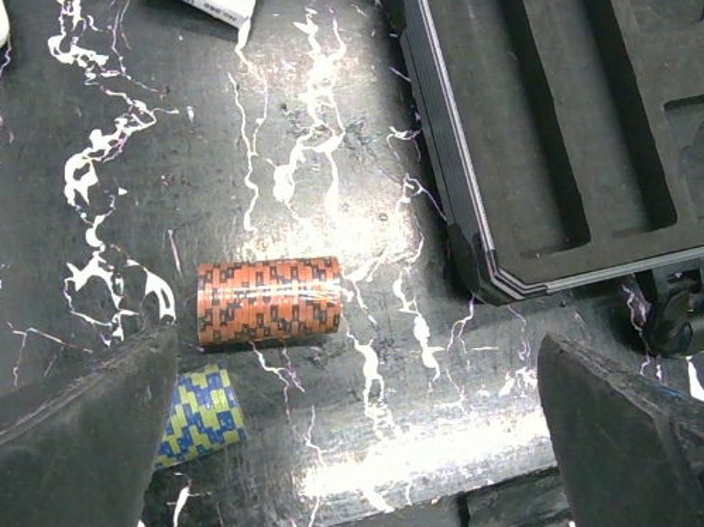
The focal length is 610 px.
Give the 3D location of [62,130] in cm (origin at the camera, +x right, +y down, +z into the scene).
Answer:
(-15.2, -7.0, 32.2)

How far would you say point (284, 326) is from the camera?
29.1 centimetres

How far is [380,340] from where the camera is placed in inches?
13.09

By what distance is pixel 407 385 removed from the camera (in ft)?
1.09

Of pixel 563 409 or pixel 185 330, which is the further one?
pixel 185 330

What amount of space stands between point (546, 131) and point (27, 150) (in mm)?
272

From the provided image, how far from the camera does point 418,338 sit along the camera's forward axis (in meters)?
0.34

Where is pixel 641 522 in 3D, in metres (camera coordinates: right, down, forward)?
(0.045, 0.040, 0.093)

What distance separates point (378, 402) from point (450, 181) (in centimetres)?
12.4

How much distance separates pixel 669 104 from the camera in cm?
32.7

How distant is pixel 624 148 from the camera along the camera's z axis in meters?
0.34

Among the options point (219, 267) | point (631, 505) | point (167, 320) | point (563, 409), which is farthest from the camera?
point (167, 320)

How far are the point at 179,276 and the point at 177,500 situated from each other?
11.3 cm

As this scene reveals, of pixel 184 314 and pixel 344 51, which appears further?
pixel 344 51

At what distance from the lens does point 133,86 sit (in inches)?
13.06

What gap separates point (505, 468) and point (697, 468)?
0.27 meters

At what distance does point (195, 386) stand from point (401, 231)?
0.14 m

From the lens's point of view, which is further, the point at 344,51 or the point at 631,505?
the point at 344,51

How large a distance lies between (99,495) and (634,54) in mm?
332

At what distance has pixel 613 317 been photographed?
0.36 metres

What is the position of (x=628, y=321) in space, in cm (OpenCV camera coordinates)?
(16.5, 3.5, 35.9)

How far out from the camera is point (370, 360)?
0.33 metres

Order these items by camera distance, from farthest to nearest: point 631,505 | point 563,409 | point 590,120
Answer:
point 590,120 > point 563,409 > point 631,505
